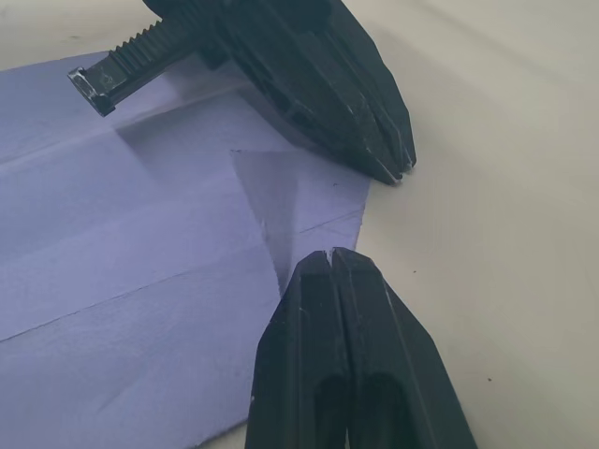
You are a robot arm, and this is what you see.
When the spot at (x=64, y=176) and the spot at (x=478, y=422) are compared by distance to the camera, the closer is the spot at (x=478, y=422).
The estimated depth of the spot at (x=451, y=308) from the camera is 0.095 m.
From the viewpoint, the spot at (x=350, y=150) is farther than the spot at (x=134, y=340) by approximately 0.022 m.
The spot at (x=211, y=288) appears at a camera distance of 0.094 m.
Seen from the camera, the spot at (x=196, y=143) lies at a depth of 0.126 m.
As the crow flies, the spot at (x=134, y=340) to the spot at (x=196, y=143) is 0.068 m.
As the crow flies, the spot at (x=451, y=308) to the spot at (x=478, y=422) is 0.027 m.
